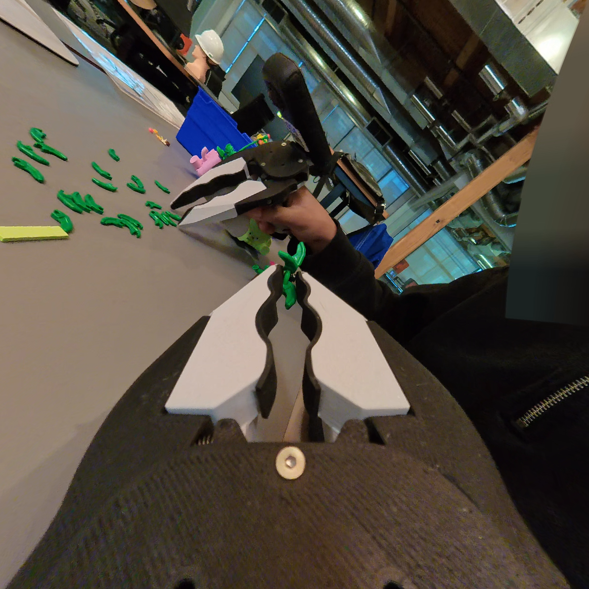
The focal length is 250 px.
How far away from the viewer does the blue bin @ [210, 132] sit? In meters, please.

0.482 meters

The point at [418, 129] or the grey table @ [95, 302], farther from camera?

the point at [418, 129]

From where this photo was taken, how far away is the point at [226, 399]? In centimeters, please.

6.6 centimeters

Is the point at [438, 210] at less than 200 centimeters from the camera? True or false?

false

